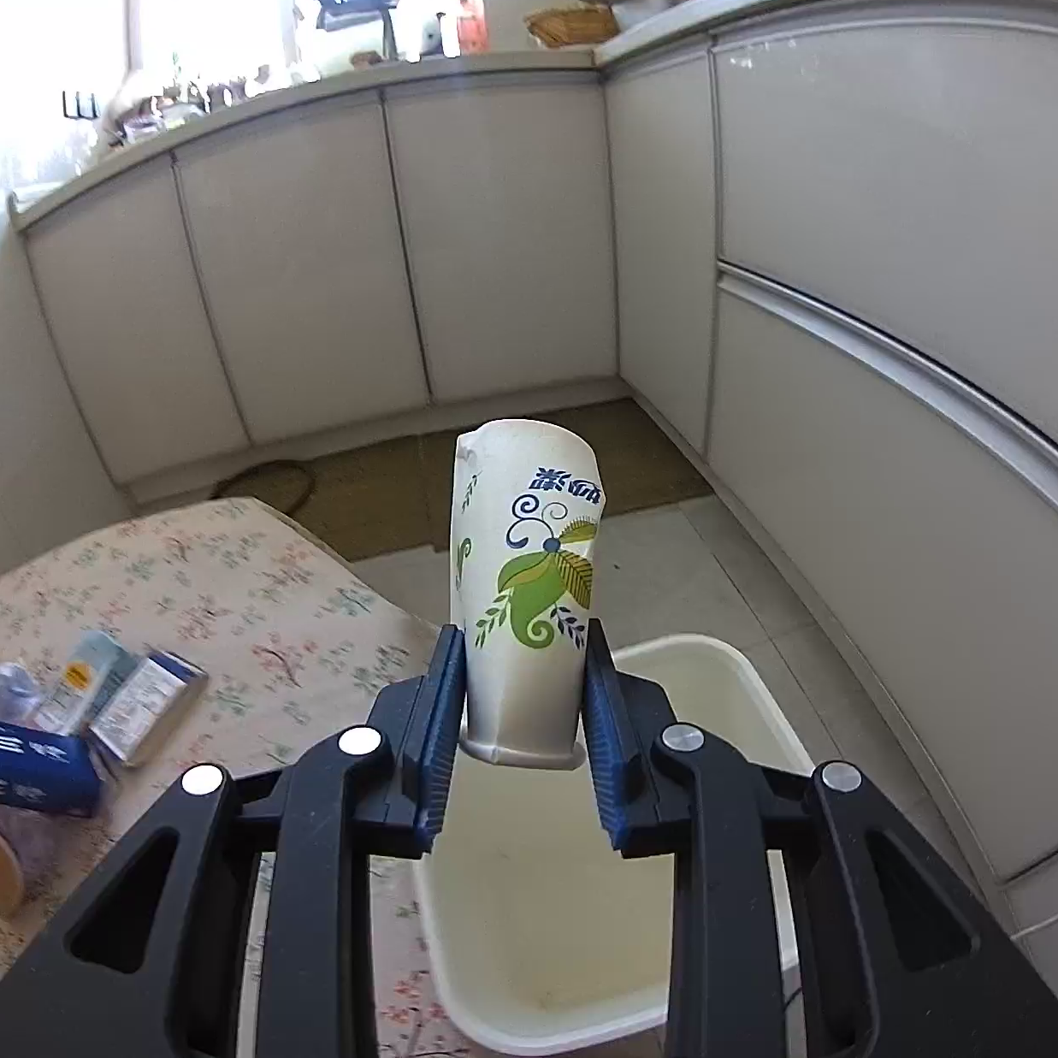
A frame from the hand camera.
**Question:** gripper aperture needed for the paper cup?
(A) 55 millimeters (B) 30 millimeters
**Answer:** B

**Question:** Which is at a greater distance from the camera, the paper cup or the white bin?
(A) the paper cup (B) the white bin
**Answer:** B

